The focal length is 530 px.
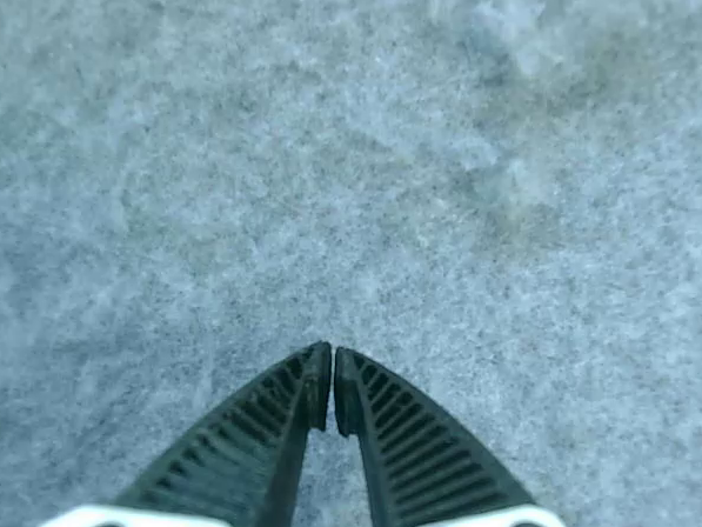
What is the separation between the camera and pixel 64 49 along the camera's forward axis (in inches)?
6.38

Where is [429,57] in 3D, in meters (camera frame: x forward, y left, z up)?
(0.153, -0.023, 0.060)

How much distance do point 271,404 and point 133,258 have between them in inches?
2.80

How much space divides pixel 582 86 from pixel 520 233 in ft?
0.15

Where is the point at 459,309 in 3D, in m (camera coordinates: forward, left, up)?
(0.140, -0.029, -0.012)

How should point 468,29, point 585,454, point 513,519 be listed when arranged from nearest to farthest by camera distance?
point 513,519
point 585,454
point 468,29

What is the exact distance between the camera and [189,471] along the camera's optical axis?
0.09 meters

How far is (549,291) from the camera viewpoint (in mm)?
139

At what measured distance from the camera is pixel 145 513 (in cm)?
7.6

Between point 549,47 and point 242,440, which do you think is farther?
point 549,47

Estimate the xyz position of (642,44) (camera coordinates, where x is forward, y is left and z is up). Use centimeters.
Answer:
(14.8, -8.3, 6.3)

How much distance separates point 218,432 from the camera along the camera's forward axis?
9.5 cm

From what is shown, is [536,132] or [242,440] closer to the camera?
[242,440]

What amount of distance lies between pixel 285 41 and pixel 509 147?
72 millimetres

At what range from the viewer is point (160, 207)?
0.15m

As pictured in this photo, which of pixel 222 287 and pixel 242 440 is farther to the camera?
pixel 222 287

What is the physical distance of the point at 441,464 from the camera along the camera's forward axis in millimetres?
88

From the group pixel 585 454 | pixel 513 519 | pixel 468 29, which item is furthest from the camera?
pixel 468 29

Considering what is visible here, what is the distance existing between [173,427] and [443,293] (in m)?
0.08

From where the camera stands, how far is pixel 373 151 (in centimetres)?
15.0

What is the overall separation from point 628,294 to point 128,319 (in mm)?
134

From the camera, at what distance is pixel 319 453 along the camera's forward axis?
137 millimetres

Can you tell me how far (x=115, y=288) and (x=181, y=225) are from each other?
2.5cm
